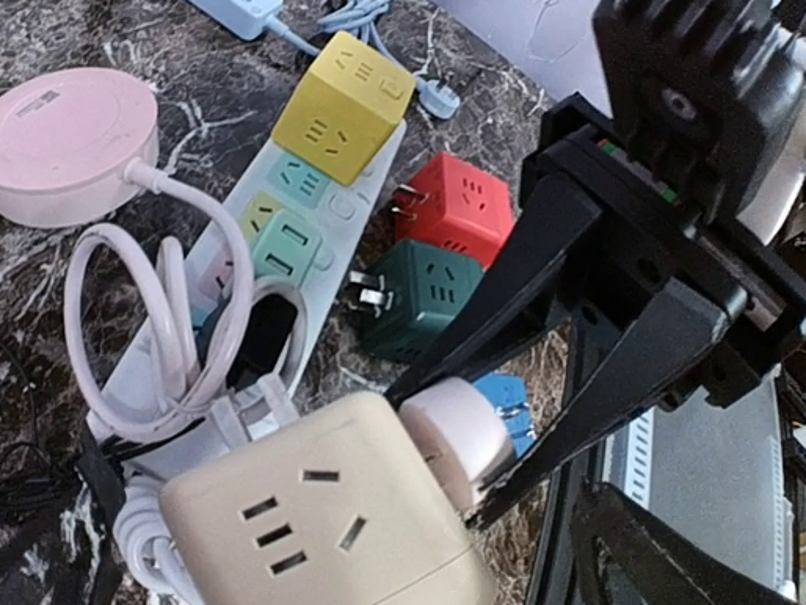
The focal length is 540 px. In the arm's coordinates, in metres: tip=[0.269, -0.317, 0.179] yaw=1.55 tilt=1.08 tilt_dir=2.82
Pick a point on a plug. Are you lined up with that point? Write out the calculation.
Plug: pixel (438, 97)
Spot straight below the gripper: (346, 528)
Error right in the picture ≈ 0.176 m
Error up in the picture ≈ 0.358 m
Picture right, in the arm's axes = (cos(yaw), sin(yaw)) = (cos(1.55), sin(1.55)) = (0.021, 1.000)
Picture up, in the arm's axes = (-sin(yaw), cos(yaw)) = (-1.000, 0.021)
Move = error right × picture right + error up × picture up = 0.176 × (0.021, 1.000) + 0.358 × (-1.000, 0.021) = (-0.354, 0.184) m
Goal = tip + move = (0.269, -0.317) + (-0.354, 0.184) = (-0.085, -0.133) m
Length of the move = √((-0.354)² + 0.184²) = 0.399 m
Lined up (within 0.02 m)? 0.399 ≥ 0.02, so no
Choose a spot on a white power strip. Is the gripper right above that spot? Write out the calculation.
White power strip: pixel (333, 209)
Spot straight below the gripper: (346, 528)
Error right in the picture ≈ 0.056 m, after correcting for the viewing angle (in raw pixels, the point is left of the landing spot)
Error up in the picture ≈ 0.174 m
Picture right, in the arm's axes = (cos(yaw), sin(yaw)) = (cos(1.55), sin(1.55)) = (0.021, 1.000)
Picture up, in the arm's axes = (-sin(yaw), cos(yaw)) = (-1.000, 0.021)
Move = error right × picture right + error up × picture up = 0.056 × (0.021, 1.000) + 0.174 × (-1.000, 0.021) = (-0.173, 0.060) m
Goal = tip + move = (0.269, -0.317) + (-0.173, 0.060) = (0.096, -0.257) m
Length of the move = √((-0.173)² + 0.060²) = 0.183 m
Lined up (within 0.02 m)? 0.183 ≥ 0.02, so no
